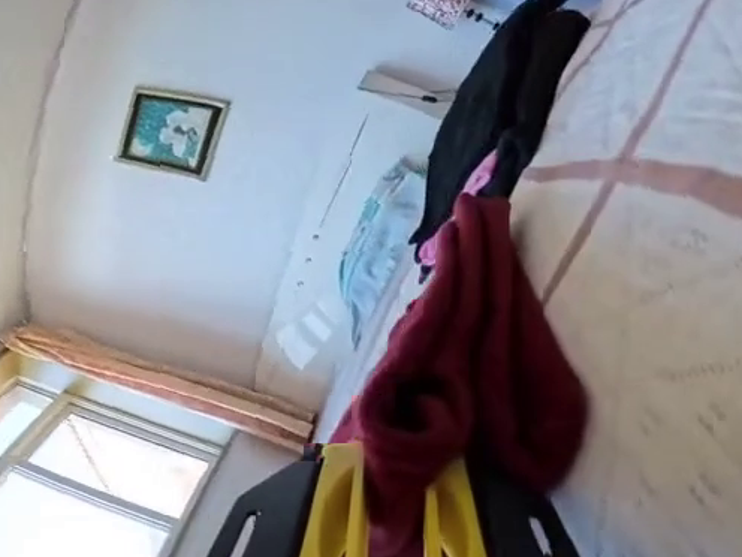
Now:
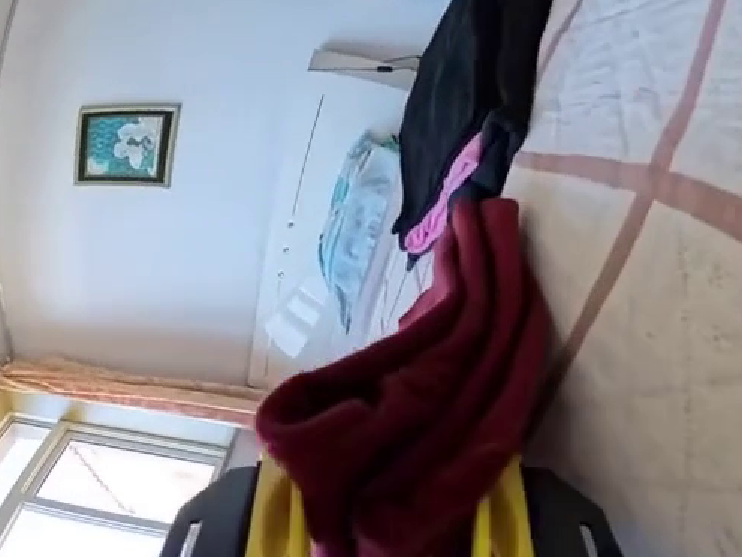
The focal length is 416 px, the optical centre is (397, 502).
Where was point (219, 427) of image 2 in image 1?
[218, 425]
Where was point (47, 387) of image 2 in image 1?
[56, 356]
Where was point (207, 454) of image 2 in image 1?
[201, 450]
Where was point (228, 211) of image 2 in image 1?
[259, 215]
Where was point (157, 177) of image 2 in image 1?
[196, 169]
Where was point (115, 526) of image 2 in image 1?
[98, 504]
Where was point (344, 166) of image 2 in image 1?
[377, 188]
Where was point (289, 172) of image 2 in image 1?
[323, 187]
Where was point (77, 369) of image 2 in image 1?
[87, 344]
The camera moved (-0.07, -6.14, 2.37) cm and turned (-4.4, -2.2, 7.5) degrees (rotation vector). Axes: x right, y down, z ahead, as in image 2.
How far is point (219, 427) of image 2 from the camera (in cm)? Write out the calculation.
Same point in image 1: (218, 425)
Lens distortion: too large to triangulate
Estimated depth ~ 224.1 cm
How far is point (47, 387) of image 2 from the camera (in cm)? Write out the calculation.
Same point in image 1: (56, 356)
Lens distortion: too large to triangulate
Estimated depth ~ 184.7 cm
